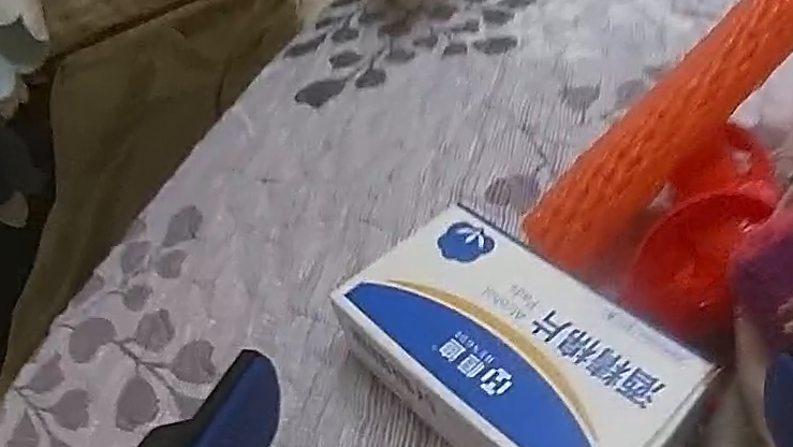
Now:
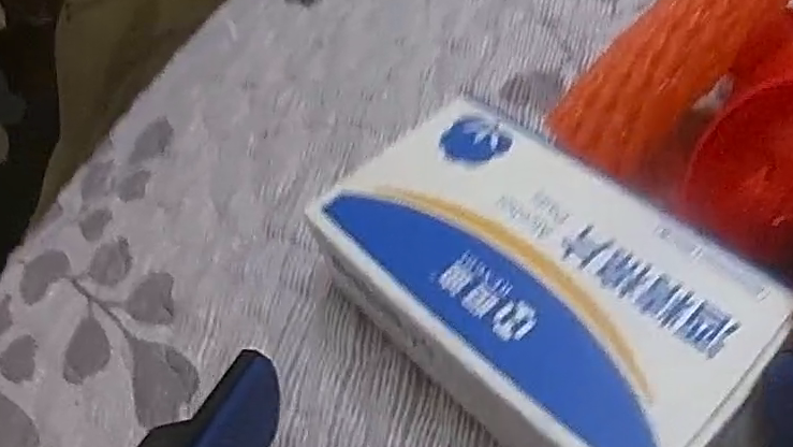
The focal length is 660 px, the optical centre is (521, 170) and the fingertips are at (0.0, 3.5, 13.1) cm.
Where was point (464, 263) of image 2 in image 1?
[457, 339]
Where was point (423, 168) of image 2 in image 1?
[424, 264]
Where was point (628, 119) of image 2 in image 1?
[584, 228]
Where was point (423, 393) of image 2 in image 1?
[424, 439]
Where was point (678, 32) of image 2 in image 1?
[624, 159]
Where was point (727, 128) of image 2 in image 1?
[663, 232]
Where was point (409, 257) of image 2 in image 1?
[414, 333]
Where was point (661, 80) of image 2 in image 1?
[611, 195]
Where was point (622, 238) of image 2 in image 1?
[578, 320]
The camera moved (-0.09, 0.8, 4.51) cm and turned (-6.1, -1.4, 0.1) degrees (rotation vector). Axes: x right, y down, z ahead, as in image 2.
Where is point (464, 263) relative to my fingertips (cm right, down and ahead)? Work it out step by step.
Same point in image 1: (457, 339)
Lens distortion: too large to triangulate
Depth ≈ 13.7 cm
Right of the camera = (x - centre x) × depth / focal length = (464 - 521) × 13.7 / 660 = -1.2 cm
Down from the camera = (y - centre y) × depth / focal length = (263 - 170) × 13.7 / 660 = 1.9 cm
From the fingertips = (right, down, depth) - fingertips = (-1.2, 1.9, 13.7) - (0.0, 3.5, 13.1) = (-1.2, -1.6, 0.6) cm
Would the fingertips close on that exact spot? maybe
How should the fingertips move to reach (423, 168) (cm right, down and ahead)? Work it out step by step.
Same point in image 1: (424, 264)
Lens distortion: too large to triangulate
Depth ≈ 15.8 cm
Right of the camera = (x - centre x) × depth / focal length = (423 - 521) × 15.8 / 660 = -2.3 cm
Down from the camera = (y - centre y) × depth / focal length = (168 - 170) × 15.8 / 660 = 0.0 cm
From the fingertips = (right, down, depth) - fingertips = (-2.3, 0.0, 15.8) - (0.0, 3.5, 13.1) = (-2.3, -3.5, 2.7) cm
Would the fingertips close on that exact spot? no
